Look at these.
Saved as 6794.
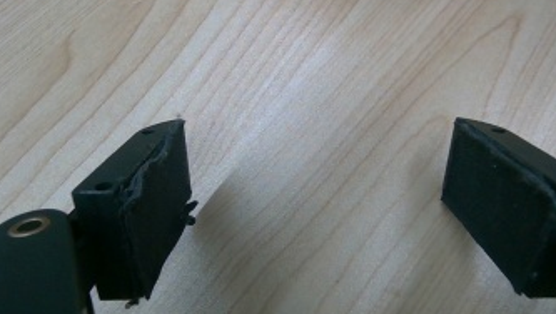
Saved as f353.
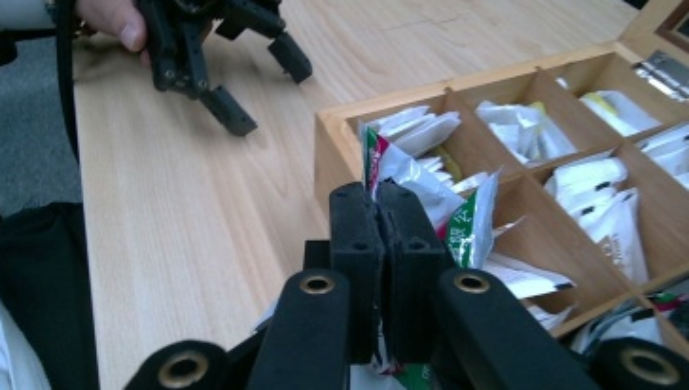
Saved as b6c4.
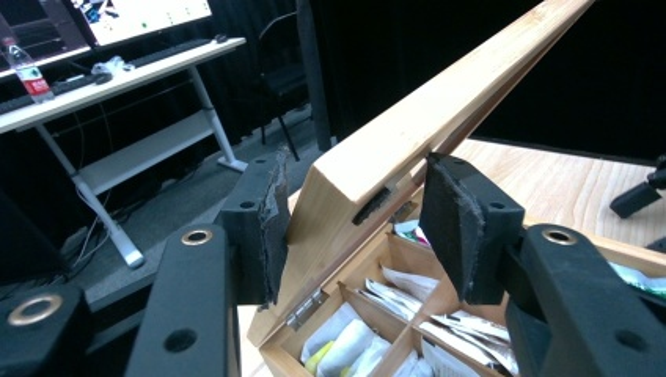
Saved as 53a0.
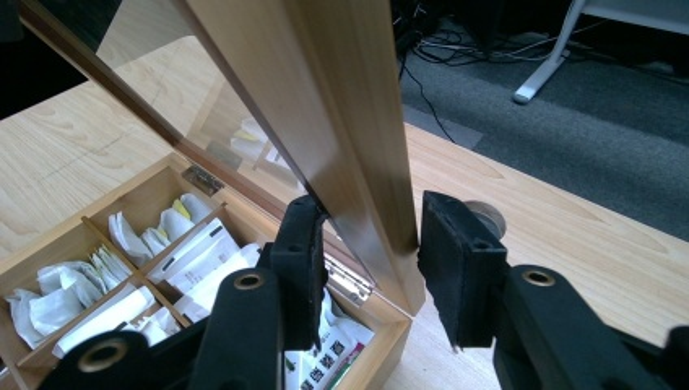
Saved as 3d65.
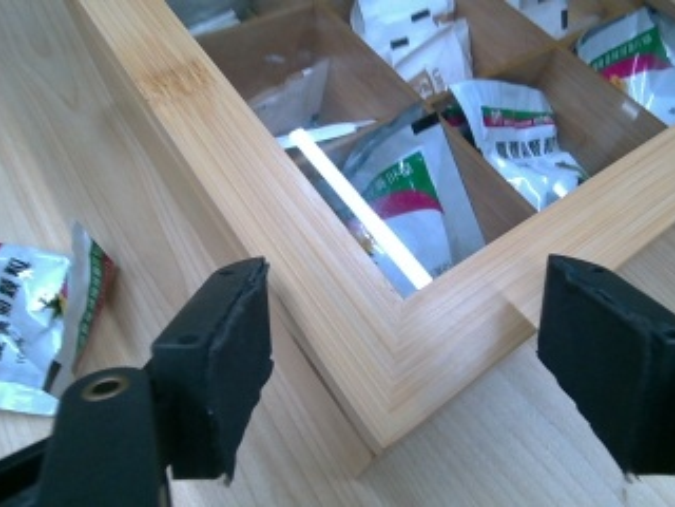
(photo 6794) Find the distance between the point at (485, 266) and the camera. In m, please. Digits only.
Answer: 0.092
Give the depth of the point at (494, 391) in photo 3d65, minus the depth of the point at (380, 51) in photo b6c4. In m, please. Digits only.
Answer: -1.163
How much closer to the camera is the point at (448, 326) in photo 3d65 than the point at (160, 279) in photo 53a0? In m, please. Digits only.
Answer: 0.122
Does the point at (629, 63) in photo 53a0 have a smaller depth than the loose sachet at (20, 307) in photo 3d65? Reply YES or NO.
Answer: NO
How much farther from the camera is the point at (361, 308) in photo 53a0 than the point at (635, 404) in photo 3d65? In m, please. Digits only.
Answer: 0.135
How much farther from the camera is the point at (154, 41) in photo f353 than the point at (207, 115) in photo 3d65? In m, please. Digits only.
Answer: 0.140
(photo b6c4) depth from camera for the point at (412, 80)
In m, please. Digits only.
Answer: 1.324
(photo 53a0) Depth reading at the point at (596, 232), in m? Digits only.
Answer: 0.314
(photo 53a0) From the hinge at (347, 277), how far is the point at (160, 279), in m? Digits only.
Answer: 0.121
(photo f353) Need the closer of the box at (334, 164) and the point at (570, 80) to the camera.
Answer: box at (334, 164)
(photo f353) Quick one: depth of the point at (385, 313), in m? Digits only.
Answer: 0.086
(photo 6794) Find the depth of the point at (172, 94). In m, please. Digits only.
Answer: 0.126
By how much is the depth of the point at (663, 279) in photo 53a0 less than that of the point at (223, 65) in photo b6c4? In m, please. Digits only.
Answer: 1.921
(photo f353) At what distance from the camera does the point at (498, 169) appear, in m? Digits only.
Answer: 0.220
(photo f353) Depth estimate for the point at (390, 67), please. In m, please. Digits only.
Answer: 0.380
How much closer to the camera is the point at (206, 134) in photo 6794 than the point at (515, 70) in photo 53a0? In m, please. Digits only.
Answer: 1.567
